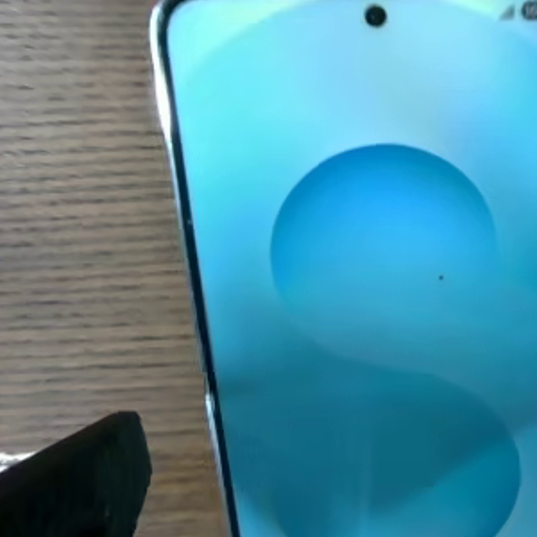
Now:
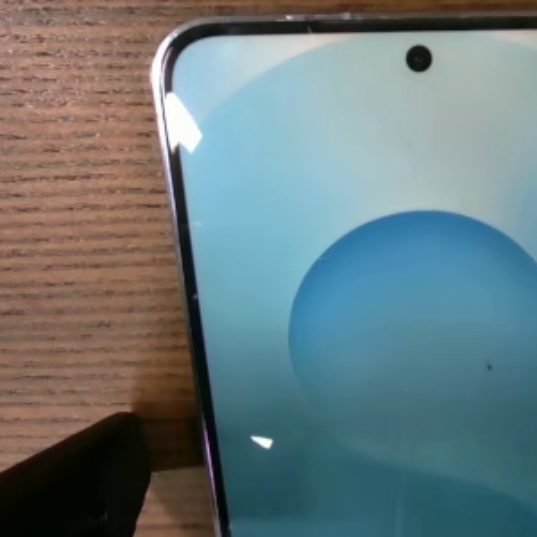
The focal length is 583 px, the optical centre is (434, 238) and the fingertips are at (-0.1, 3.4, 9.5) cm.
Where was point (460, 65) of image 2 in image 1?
[409, 21]
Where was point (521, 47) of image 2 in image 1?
[459, 6]
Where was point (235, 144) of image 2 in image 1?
[221, 88]
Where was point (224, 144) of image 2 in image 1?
[212, 87]
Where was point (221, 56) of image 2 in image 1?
[207, 15]
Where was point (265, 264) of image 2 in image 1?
[248, 193]
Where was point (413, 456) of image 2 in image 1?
[377, 355]
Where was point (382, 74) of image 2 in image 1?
[344, 29]
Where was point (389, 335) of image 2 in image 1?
[355, 251]
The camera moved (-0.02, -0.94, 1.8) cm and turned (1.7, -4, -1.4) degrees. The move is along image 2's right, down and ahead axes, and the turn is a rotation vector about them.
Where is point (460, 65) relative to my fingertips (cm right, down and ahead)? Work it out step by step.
Match in image 1: (409, 21)
Lens distortion: small
Without the rotation = (409, 21) rotated by (-1.7, 4, 1.4) degrees = (455, 40)
Shift in y = 40 - 65 = -25 px
Pixels from centre = 40 - 238 = -198 px
Depth = (focal length · move down - pixels from centre · move ahead) / shift = (583 · (-0.94) - (-198) · 1.8) / (-25) = (-548.02 - (-356.4)) / (-25) = -191.62 / (-25) = 7.7 cm
Right of the camera = (x - centre x) · depth / focal length = (460 - 434) · 7.7 / 583 = 0.3 cm
Down from the camera = (y - centre y) · depth / focal length = (65 - 238) · 7.7 / 583 = -2.3 cm
From the fingertips = (right, down, depth) - fingertips = (0.3, -2.3, 7.7) - (-0.1, 3.4, 9.5) = (0.4, -5.7, -1.8) cm
Is that point where the fingertips would close? no
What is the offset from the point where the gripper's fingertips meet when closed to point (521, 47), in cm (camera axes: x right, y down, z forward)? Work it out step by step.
Match in image 1: (459, 6)
Lens distortion: small, but there's too little parallax to triangulate reliably
Depth ≈ 7.7 cm
Right of the camera = (x - centre x) · depth / focal length = (521 - 434) · 7.7 / 583 = 1.1 cm
Down from the camera = (y - centre y) · depth / focal length = (47 - 238) · 7.7 / 583 = -2.5 cm
From the fingertips = (right, down, depth) - fingertips = (1.1, -2.5, 7.7) - (-0.1, 3.4, 9.5) = (1.2, -5.9, -1.8) cm
Is that point where the fingertips would close? no
